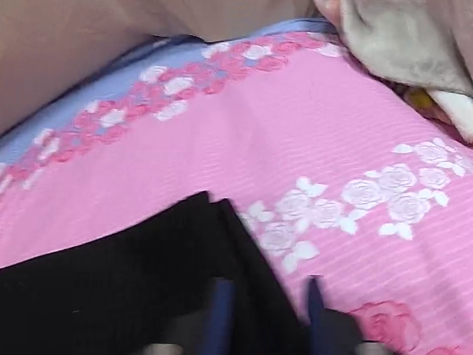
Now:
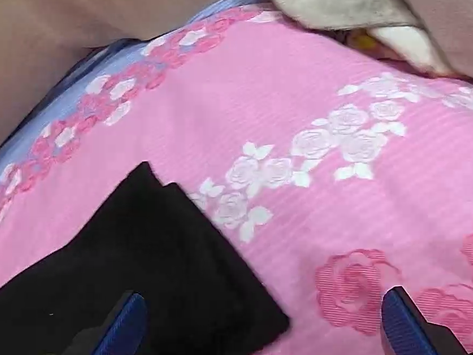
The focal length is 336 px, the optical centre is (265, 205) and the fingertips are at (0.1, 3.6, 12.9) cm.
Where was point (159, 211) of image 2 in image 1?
[221, 229]
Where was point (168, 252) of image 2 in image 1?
[221, 264]
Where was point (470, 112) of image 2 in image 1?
out of view
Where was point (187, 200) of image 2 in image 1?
[236, 218]
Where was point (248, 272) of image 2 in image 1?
[286, 301]
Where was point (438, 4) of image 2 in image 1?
out of view
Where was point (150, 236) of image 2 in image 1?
[205, 245]
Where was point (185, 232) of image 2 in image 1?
[239, 250]
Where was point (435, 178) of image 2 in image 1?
[465, 251]
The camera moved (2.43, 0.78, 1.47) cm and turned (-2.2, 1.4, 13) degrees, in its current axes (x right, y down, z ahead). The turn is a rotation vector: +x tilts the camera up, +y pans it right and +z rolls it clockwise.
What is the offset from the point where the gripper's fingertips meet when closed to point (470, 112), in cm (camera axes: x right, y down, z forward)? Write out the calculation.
Match in image 1: out of view, so can't triangulate
Depth ≈ 17.0 cm
Right of the camera ≈ 12.3 cm
Down from the camera ≈ -5.6 cm
Offset = (right, down, depth) - fingertips = (12.3, -5.6, 17.0) - (0.1, 3.6, 12.9) = (12.2, -9.2, 4.1) cm
Would the fingertips close on that exact spot? no
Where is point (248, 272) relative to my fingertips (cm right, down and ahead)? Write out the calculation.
Match in image 1: (286, 301)
Lens distortion: small
Corrected for the turn = (286, 301) rotated by (2.2, -1.4, -13) degrees = (297, 281)
Disparity in x = 297 - 248 = 49 px
Pixels from centre = 297 - 265 = 32 px
Depth = (focal length × move right - pixels from centre × move ahead) / disparity = (336 × 2.43 - 32 × 1.47) / 49 = (816.48 - 47.04) / 49 = 769.44 / 49 = 15.7 cm
Right of the camera = (x - centre x) × depth / focal length = (248 - 265) × 15.7 / 336 = -0.8 cm
Down from the camera = (y - centre y) × depth / focal length = (272 - 205) × 15.7 / 336 = 3.1 cm
Offset = (right, down, depth) - fingertips = (-0.8, 3.1, 15.7) - (0.1, 3.6, 12.9) = (-0.9, -0.5, 2.8) cm
Would the fingertips close on that exact spot? no
